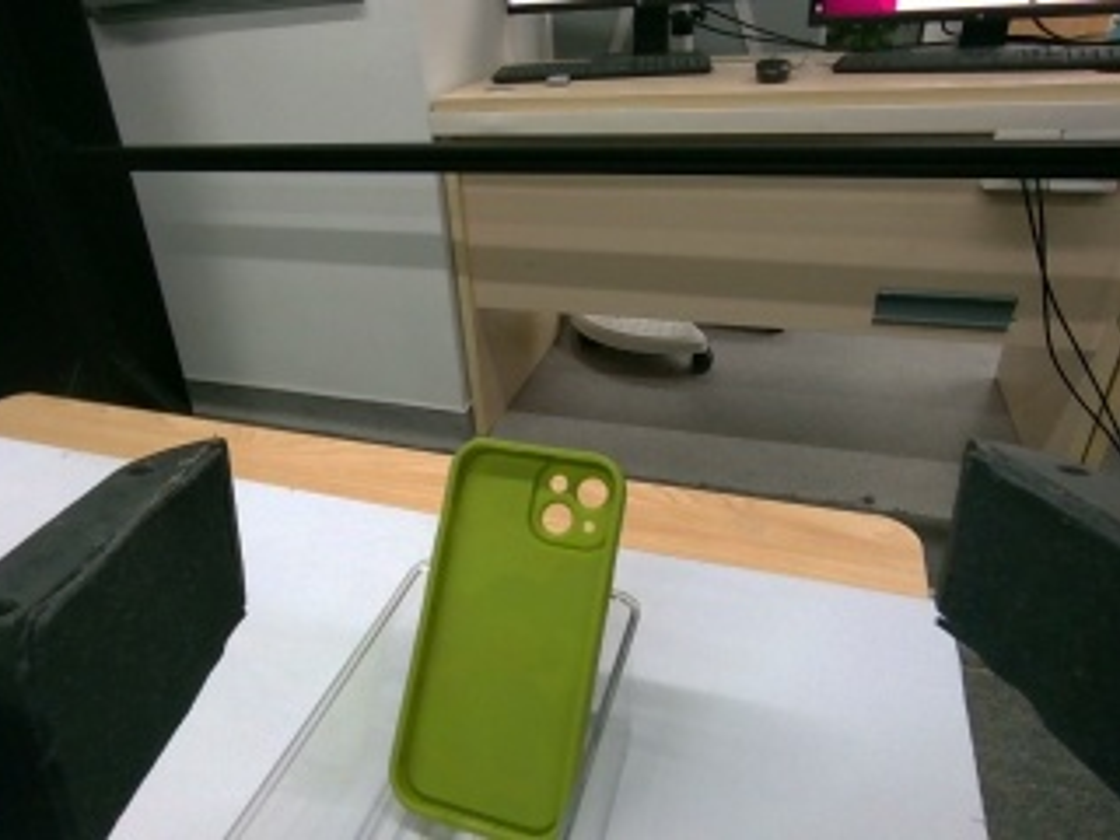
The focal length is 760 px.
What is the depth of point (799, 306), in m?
1.375
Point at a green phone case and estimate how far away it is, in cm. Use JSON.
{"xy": [491, 722], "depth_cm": 30.2}
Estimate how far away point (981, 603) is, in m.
0.087
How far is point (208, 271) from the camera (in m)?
1.772
